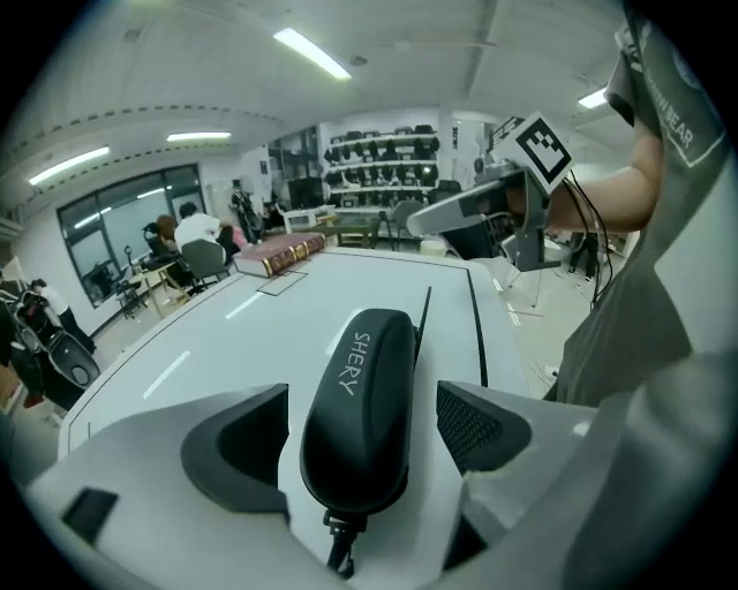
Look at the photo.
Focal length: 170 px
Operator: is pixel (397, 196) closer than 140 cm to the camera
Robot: No
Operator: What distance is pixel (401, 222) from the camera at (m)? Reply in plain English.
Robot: The camera sees pixel (401, 222) at a depth of 2.392 m.
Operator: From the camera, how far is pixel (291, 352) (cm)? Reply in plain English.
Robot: Along the camera's viewing axis, pixel (291, 352) is 19.1 cm out.
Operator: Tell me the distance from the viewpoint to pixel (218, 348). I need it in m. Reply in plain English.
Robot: Pixel (218, 348) is at a depth of 0.192 m.
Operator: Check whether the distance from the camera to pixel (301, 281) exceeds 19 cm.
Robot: Yes
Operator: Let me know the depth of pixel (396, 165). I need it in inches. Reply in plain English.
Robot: The camera is separated from pixel (396, 165) by 95.7 in.
